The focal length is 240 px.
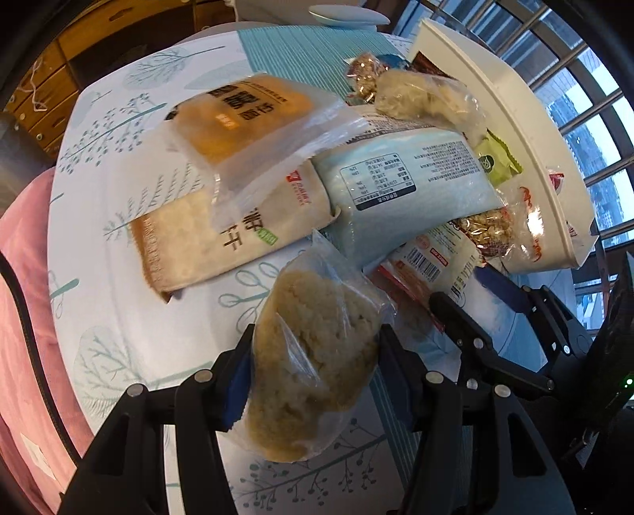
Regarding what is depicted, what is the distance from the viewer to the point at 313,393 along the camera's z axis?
0.09 metres

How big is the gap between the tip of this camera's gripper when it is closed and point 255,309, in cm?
3.9

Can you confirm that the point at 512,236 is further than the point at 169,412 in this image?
Yes

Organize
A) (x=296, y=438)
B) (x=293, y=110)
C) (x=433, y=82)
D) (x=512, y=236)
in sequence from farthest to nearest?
(x=512, y=236), (x=433, y=82), (x=293, y=110), (x=296, y=438)

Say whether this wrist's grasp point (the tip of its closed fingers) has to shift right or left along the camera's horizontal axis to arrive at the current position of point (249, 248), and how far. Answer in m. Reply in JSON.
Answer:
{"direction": "left", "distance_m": 0.035}

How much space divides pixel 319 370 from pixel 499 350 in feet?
0.65

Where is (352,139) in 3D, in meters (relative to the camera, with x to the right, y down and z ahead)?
(0.024, -0.085, 0.144)

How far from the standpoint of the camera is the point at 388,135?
0.477 ft

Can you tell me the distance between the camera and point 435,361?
6.27 inches

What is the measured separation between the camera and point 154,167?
14.5 cm

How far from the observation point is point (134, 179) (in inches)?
5.48

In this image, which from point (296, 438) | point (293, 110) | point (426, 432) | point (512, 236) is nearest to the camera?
point (426, 432)

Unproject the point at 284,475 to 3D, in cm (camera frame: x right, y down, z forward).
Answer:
(-2.2, 14.3, 12.2)

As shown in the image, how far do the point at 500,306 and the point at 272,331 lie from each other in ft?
0.71

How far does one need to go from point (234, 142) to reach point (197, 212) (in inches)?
1.97

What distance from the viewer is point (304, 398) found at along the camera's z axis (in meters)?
0.09

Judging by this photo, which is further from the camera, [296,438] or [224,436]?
[224,436]

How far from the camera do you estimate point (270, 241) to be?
5.10 inches

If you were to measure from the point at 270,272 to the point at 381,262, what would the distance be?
0.233ft

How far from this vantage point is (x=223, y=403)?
0.217 feet

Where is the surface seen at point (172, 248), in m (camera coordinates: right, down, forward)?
(-0.082, -0.011, 0.122)

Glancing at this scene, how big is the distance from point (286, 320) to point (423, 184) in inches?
4.80

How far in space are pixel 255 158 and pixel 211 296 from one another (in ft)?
0.28

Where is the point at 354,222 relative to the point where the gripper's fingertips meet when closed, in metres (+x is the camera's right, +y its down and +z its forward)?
(0.024, -0.062, 0.012)

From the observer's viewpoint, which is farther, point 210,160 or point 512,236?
point 512,236

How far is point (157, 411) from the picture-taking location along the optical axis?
60mm

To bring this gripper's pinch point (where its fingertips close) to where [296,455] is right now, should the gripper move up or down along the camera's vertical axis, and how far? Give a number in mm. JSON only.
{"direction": "down", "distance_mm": 52}
